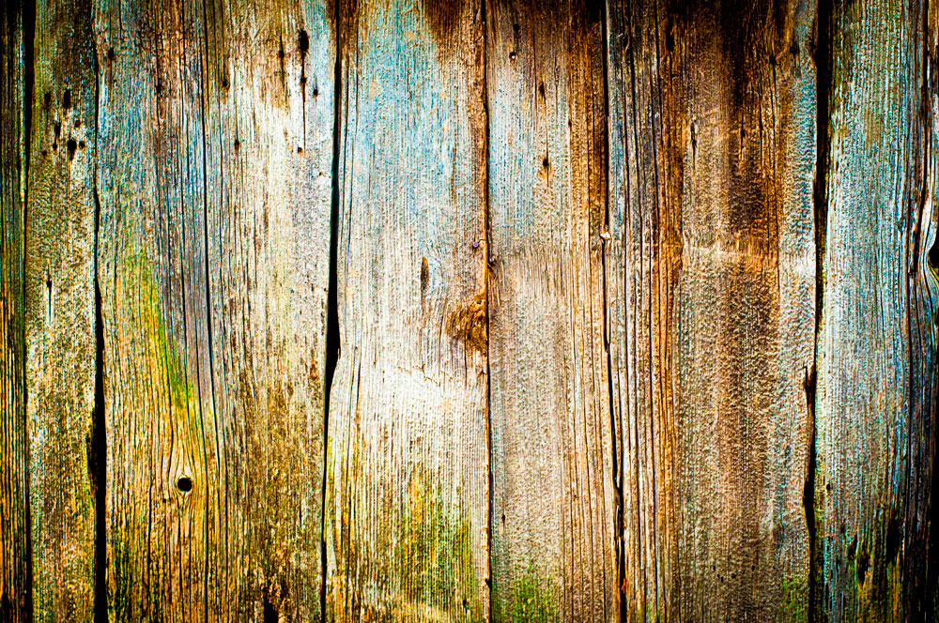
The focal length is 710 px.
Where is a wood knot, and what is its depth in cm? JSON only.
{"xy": [470, 324], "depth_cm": 55.5}
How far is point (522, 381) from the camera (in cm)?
56.1
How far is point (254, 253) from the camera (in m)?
0.557
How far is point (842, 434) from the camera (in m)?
0.563
